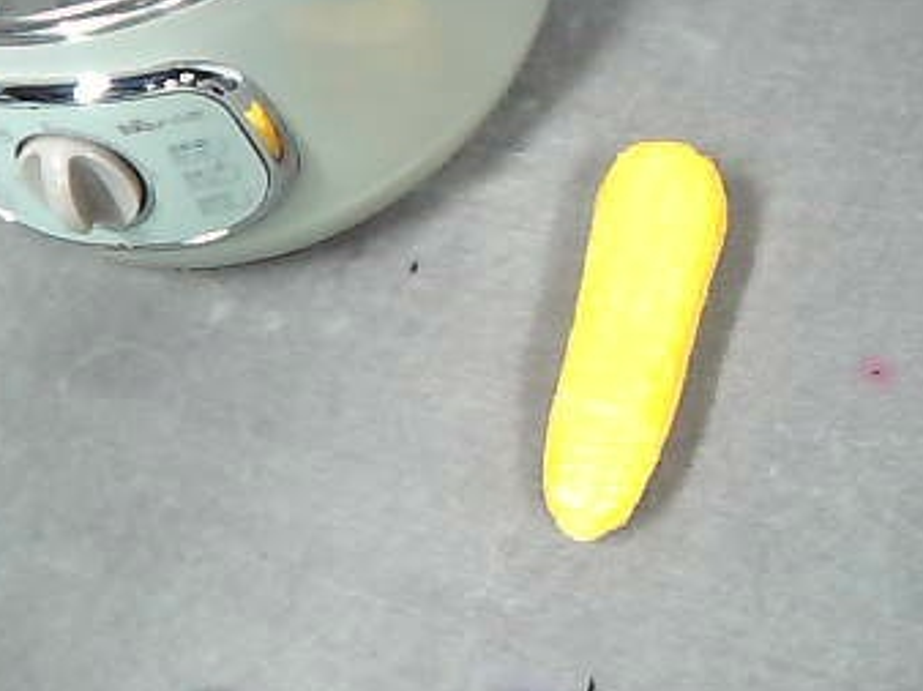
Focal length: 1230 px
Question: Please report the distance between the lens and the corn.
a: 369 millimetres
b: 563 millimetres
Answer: a

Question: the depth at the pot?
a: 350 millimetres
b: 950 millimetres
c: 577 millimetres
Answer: a

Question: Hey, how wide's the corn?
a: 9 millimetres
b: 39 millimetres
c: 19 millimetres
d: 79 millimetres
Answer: b

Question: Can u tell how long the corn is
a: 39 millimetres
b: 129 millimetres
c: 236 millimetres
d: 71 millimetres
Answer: b

